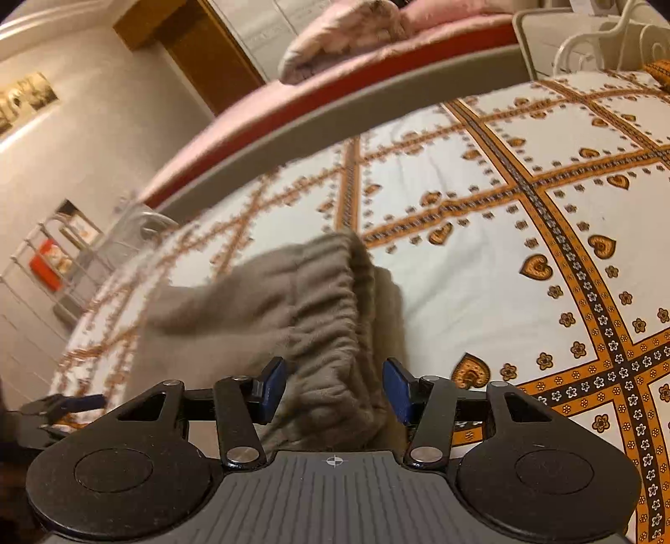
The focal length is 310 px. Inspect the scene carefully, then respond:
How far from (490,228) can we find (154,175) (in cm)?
352.2

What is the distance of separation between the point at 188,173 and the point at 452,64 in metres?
1.162

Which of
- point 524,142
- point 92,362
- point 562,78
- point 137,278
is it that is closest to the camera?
point 524,142

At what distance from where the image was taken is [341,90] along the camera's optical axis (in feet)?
3.119

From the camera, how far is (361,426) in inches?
5.43

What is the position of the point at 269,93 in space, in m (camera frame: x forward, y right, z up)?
(1.418, -0.355, 1.050)

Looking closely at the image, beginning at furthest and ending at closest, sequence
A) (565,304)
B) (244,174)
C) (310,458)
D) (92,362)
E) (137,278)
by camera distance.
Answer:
(244,174)
(137,278)
(92,362)
(565,304)
(310,458)

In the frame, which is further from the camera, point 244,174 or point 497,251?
point 244,174

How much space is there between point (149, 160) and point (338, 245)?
3.565 metres

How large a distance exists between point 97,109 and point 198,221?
316.1cm

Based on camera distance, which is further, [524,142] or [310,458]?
[524,142]

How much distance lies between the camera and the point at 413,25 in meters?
0.871

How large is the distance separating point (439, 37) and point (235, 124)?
915 millimetres

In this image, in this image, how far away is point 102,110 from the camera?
220.6 centimetres

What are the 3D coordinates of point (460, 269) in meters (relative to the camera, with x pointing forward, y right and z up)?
(0.234, 0.099, 0.015)

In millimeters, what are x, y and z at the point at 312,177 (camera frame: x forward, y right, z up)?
(493, -38, 183)

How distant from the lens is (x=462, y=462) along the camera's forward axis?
0.171 ft

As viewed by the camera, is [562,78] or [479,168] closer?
[479,168]

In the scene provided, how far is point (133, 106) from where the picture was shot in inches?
102.35

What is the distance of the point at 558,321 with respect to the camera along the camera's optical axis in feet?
0.545

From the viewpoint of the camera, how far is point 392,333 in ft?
0.730

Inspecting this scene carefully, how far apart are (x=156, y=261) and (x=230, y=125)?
93.8cm

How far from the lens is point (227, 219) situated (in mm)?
569
